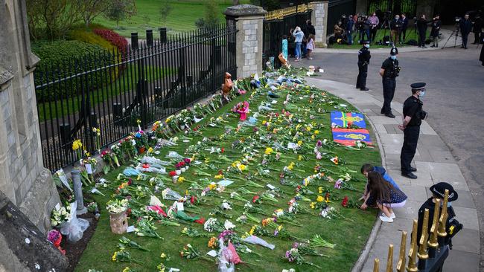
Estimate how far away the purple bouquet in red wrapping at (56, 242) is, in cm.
703.5
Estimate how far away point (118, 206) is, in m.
7.46
